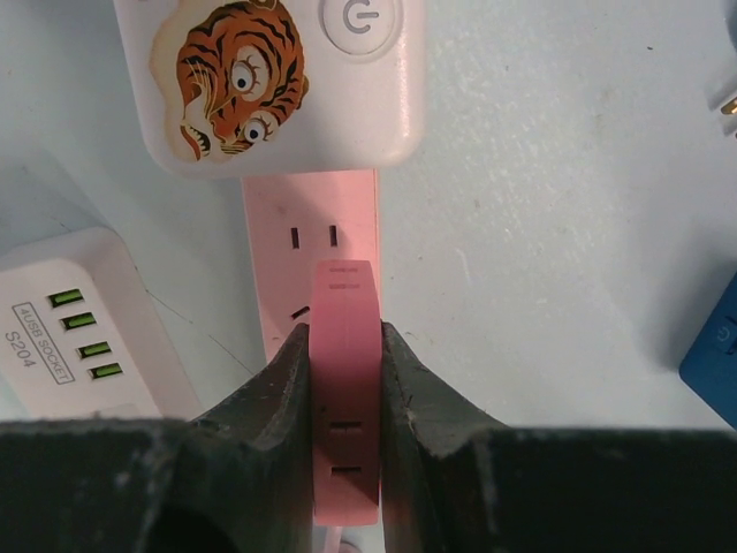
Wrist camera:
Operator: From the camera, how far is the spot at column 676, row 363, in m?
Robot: 0.232 metres
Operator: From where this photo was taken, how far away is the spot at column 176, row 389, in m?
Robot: 0.203 metres
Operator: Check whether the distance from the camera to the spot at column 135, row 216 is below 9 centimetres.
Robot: no
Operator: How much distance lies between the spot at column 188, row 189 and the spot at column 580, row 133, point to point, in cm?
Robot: 14.6 centimetres
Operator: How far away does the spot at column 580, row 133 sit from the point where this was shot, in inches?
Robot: 7.3 inches
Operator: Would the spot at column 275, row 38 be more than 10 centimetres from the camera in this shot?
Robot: no
